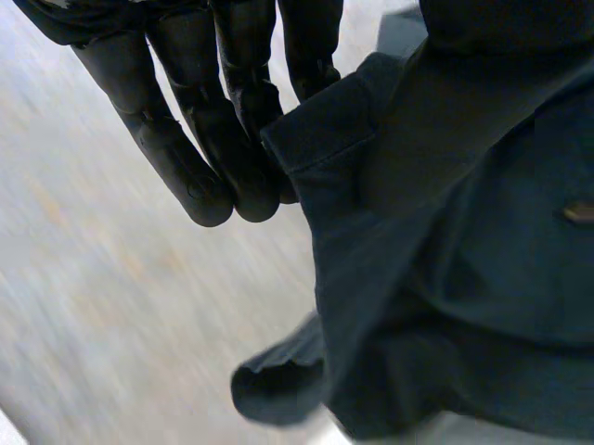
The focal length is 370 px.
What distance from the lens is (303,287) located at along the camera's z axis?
590 mm

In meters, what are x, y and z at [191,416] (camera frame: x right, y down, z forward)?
(-0.166, 0.300, 0.566)

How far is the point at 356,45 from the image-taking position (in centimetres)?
65.8

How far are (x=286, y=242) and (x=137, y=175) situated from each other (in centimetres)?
26.7

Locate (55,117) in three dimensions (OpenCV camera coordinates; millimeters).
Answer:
(-405, -181, 603)

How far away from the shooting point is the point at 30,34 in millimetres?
603

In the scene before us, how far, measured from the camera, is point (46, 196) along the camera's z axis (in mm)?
591

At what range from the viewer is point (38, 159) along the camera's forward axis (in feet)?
1.953

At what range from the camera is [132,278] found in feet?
1.815

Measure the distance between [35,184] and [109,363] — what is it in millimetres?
315

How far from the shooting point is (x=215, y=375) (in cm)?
57.1

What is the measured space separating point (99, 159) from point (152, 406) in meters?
0.406

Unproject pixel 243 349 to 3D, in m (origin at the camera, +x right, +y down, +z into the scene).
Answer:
(-0.086, 0.196, 0.576)

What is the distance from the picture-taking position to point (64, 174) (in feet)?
1.959

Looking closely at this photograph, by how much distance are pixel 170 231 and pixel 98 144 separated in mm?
205

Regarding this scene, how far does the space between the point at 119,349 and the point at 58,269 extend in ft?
0.497

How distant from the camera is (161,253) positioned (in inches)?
21.99

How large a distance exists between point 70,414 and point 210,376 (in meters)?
0.212
